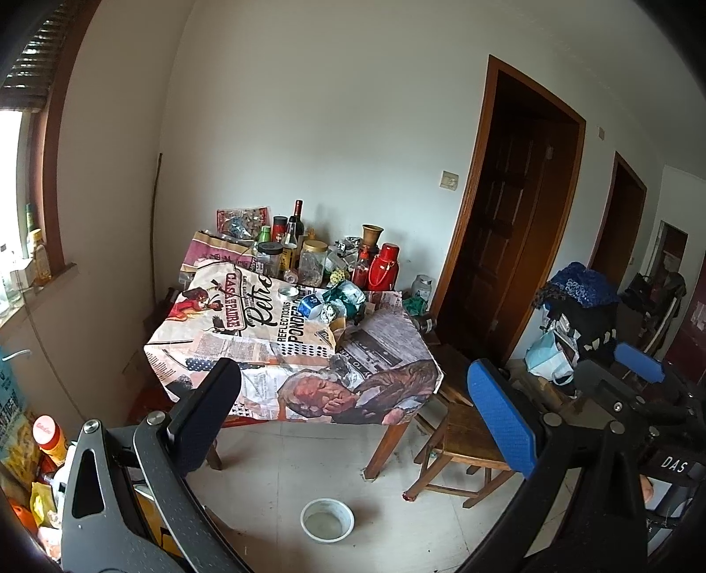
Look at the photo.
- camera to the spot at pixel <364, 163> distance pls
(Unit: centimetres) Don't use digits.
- One hundred ten centimetres.
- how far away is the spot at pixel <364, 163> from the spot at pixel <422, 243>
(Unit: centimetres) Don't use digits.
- Forty-eight centimetres.
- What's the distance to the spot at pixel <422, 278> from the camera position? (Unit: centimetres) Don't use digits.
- One hundred thirty-four centimetres.
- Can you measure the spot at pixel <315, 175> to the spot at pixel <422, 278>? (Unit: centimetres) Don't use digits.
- Seventy-two centimetres.
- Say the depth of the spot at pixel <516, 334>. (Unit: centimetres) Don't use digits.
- One hundred seventy centimetres.
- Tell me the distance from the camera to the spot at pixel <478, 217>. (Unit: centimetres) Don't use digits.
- Two hundred six centimetres.
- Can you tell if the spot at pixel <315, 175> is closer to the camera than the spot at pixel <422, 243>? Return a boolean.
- True
